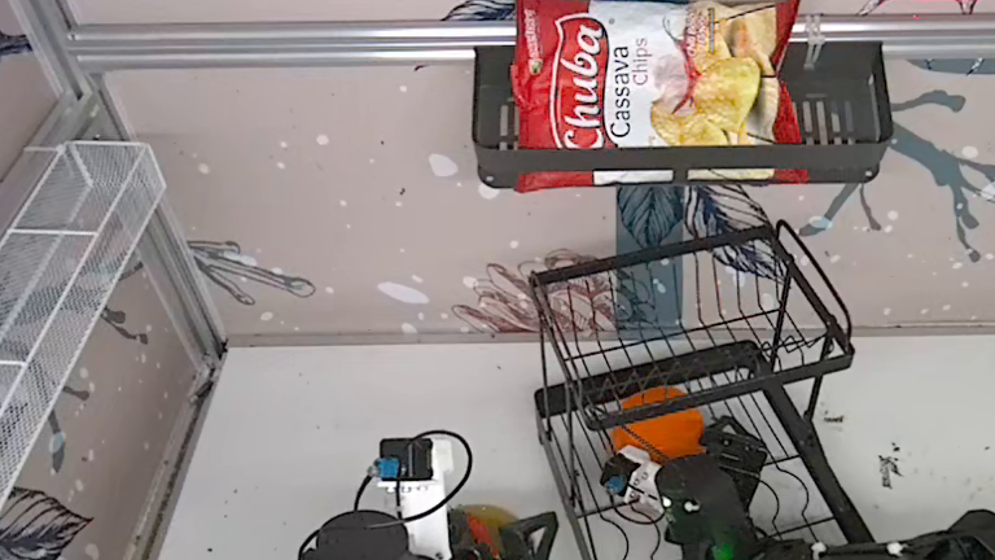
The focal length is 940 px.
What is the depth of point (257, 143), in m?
1.062
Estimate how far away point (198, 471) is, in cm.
111.2
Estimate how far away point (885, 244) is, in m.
1.180
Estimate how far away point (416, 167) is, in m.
1.091
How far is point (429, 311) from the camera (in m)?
1.251
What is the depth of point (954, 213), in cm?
115.0
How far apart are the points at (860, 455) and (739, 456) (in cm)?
26.0
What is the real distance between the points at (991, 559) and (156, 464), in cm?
98.5
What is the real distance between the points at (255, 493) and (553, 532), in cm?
49.1
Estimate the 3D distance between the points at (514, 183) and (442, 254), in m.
0.286
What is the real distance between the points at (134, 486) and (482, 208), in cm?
54.0
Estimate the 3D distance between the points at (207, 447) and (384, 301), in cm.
28.5
